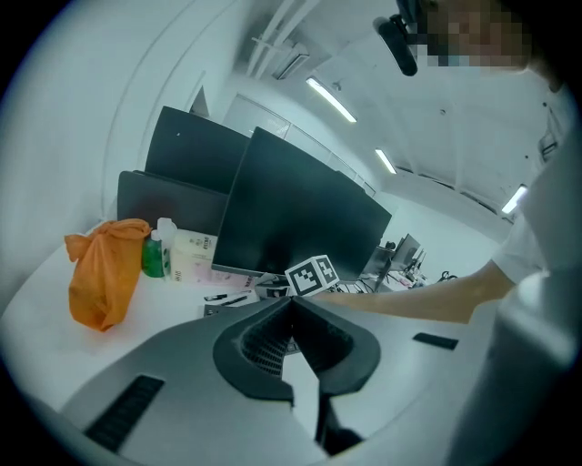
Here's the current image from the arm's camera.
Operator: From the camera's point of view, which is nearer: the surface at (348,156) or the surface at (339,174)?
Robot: The surface at (339,174)
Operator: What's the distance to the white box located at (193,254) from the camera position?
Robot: 0.304 meters
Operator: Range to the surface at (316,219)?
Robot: 0.347 meters
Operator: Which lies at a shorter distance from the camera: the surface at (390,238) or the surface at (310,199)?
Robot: The surface at (310,199)
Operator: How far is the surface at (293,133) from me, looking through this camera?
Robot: 2.430 meters
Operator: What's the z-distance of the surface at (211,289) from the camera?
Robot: 0.365 meters
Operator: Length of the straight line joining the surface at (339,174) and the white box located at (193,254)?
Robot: 0.420 meters
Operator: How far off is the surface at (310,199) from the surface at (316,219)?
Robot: 0.056 meters
